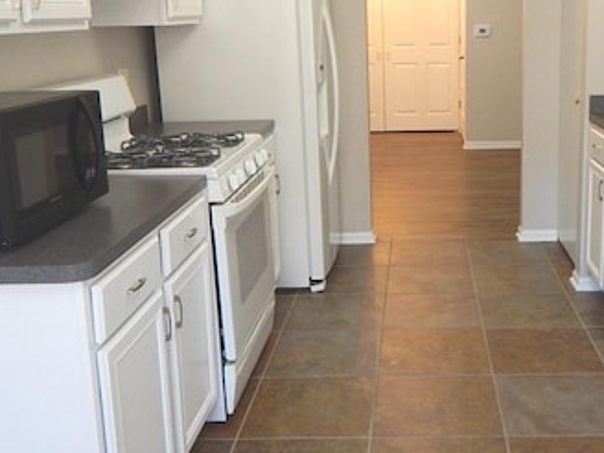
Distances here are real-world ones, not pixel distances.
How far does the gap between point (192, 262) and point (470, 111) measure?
5.91m

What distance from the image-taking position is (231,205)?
2.89 metres

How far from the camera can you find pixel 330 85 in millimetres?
4192

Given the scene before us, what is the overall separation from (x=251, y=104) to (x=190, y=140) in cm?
66

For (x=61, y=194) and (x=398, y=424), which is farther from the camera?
(x=398, y=424)

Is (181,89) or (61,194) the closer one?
(61,194)

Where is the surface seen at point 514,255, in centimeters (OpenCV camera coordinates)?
(128, 17, 455)

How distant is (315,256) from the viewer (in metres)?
4.11

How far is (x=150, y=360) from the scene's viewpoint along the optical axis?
218cm

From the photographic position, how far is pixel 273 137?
152 inches

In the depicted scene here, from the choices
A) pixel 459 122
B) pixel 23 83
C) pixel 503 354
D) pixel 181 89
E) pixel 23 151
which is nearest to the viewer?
pixel 23 151

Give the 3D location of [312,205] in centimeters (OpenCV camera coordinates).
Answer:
(6, -11, 404)

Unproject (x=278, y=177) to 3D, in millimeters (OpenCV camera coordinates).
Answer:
(-110, -250, 3942)

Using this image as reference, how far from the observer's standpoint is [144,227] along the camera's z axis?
2.10m

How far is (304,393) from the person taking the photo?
307 centimetres

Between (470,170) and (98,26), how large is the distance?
4.42m

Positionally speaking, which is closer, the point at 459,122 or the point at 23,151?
the point at 23,151

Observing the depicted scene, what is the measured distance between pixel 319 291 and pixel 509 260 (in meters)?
1.17

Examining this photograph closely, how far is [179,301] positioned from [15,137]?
2.49ft

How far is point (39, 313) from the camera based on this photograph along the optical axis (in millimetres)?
1804

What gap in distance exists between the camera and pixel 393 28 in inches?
353

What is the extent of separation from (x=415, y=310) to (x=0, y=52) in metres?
2.18

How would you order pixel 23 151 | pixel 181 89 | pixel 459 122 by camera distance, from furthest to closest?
pixel 459 122
pixel 181 89
pixel 23 151
